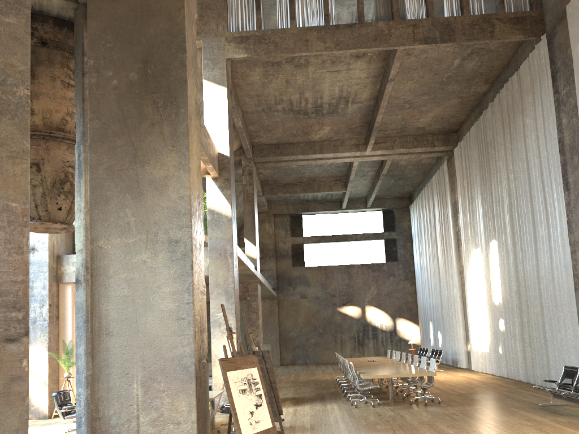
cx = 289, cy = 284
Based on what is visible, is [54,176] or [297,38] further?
[297,38]

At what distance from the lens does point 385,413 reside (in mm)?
10371

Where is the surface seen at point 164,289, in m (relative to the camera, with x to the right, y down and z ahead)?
(-1.29, 0.05, 5.13)

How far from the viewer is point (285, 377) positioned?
2050cm

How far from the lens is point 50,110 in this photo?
7.34 metres

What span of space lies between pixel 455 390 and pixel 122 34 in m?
11.8

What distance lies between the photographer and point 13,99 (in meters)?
4.71

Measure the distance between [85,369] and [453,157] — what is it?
1796cm

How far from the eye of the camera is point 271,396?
705 centimetres

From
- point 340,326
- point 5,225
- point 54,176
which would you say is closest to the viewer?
point 5,225

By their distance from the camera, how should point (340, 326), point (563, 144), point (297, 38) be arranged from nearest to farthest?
1. point (563, 144)
2. point (297, 38)
3. point (340, 326)

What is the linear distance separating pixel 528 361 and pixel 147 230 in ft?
39.9

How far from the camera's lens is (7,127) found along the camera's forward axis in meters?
4.65

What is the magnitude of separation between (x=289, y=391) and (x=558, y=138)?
32.6 ft

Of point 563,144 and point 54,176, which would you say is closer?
point 54,176

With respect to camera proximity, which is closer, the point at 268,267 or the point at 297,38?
the point at 297,38

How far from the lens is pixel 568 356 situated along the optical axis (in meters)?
11.7

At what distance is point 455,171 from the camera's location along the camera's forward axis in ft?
66.0

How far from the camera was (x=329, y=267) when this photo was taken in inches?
1136

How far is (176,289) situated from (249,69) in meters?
11.0

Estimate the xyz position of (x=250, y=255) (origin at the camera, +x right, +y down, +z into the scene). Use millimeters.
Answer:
(-1519, -1138, 19486)

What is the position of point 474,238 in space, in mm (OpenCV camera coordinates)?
(6587, -1621, 17731)

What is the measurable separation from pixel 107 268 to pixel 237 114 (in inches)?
471
